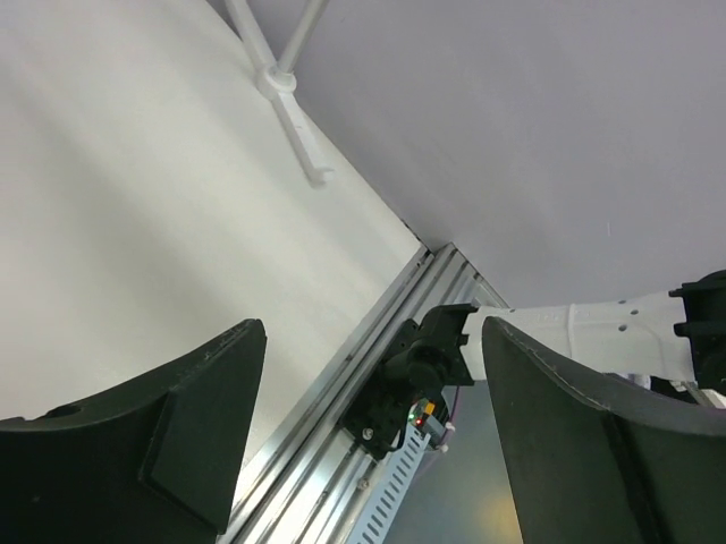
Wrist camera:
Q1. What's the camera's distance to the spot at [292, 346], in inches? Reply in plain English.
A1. Around 20.2 inches.

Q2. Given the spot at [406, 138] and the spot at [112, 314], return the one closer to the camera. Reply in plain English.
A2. That's the spot at [112, 314].

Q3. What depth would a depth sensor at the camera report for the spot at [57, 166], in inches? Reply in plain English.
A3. Roughly 17.3 inches.

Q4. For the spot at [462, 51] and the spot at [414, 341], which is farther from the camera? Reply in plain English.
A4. The spot at [462, 51] lies farther out.

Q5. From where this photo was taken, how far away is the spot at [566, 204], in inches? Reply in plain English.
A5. I'd estimate 26.1 inches.

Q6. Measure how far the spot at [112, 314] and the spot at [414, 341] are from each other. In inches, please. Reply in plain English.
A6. Roughly 11.8 inches in a straight line.

